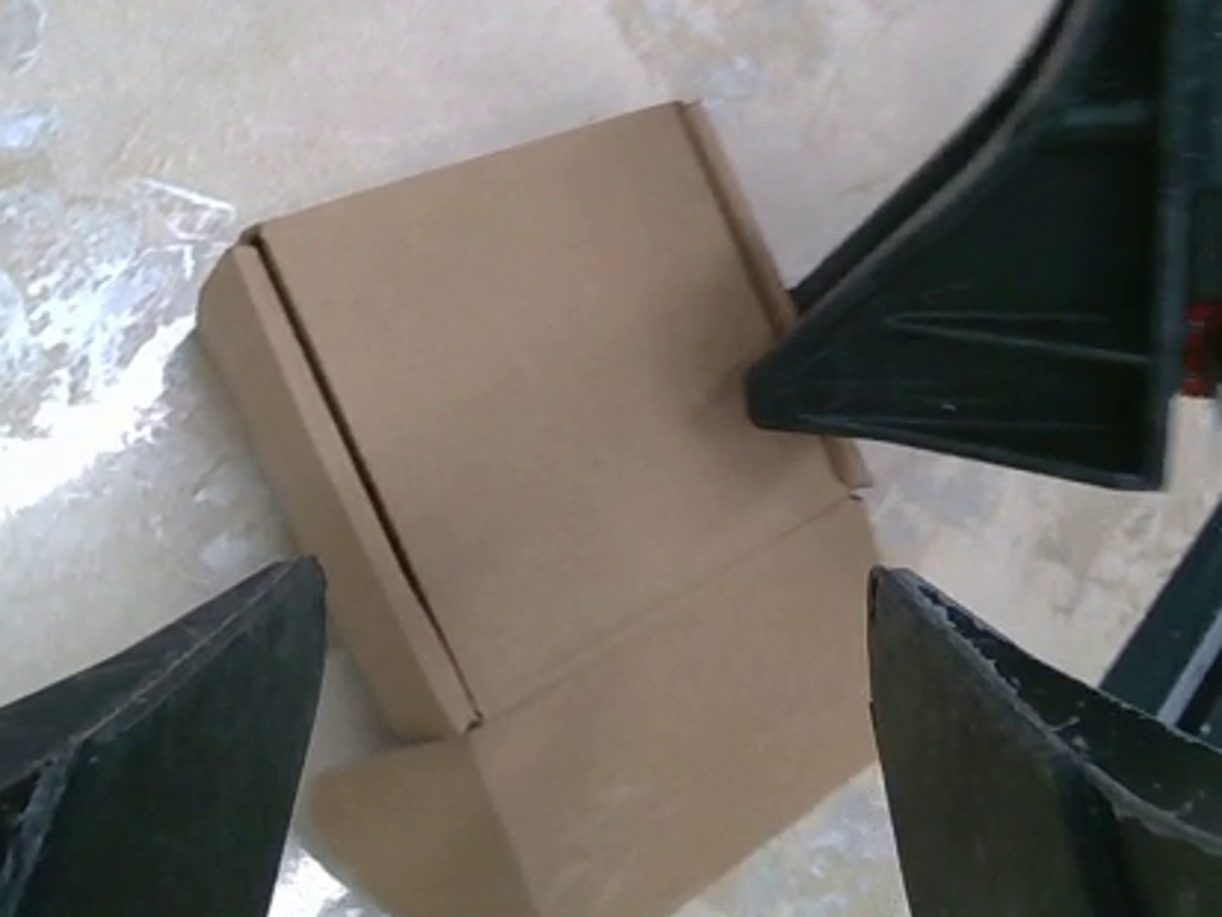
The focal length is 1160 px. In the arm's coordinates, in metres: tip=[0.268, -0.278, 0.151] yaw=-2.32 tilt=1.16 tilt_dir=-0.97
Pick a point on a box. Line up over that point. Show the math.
Box: pixel (599, 581)
Spot straight below the gripper: (424, 627)
Gap right in the picture ≈ 0.036 m
Gap up in the picture ≈ 0.010 m
Picture right, in the arm's axes = (cos(yaw), sin(yaw)) = (cos(-2.32), sin(-2.32)) = (-0.681, -0.732)
Picture up, in the arm's axes = (-sin(yaw), cos(yaw)) = (0.732, -0.681)
Move = gap right · picture right + gap up · picture up = 0.036 · (-0.681, -0.732) + 0.010 · (0.732, -0.681) = (-0.017, -0.033) m
Goal = tip + move = (0.268, -0.278) + (-0.017, -0.033) = (0.251, -0.311) m
Length of the move = √((-0.017)² + (-0.033)²) = 0.037 m
Lined up to begin with (within 0.02 m)? 0.037 ≥ 0.02, so no
